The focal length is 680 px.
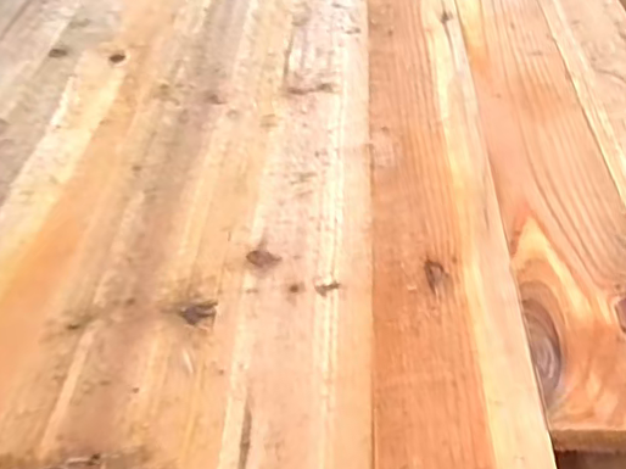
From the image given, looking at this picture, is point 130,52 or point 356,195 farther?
point 130,52

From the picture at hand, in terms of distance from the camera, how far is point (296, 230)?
31.4cm

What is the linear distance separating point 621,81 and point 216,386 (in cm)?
29.6

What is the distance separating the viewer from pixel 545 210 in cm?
31.5

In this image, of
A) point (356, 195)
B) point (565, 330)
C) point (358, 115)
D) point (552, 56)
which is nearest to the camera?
point (565, 330)

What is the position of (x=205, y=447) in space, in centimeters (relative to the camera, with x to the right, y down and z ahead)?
(-3.4, 7.1, 24.6)

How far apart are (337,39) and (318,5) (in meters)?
0.047

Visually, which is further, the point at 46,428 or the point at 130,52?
the point at 130,52

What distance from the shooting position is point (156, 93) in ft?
1.283

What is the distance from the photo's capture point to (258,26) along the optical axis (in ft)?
1.451

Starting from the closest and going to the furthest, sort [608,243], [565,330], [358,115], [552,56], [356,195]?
[565,330], [608,243], [356,195], [358,115], [552,56]

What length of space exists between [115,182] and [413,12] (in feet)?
0.757

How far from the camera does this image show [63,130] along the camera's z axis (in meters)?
0.370

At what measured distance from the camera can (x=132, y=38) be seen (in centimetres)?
43.2

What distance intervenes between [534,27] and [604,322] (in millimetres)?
246

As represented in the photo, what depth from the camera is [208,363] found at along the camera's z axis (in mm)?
269

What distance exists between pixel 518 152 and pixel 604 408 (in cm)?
14.9

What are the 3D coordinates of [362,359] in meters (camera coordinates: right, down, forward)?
(0.020, 0.047, 0.265)

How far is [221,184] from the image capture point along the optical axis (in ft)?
1.111

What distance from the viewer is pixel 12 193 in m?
0.337

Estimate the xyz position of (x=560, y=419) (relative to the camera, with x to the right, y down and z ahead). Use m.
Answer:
(0.090, 0.067, 0.243)

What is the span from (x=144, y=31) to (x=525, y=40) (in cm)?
24.2

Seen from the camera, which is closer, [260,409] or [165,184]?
[260,409]
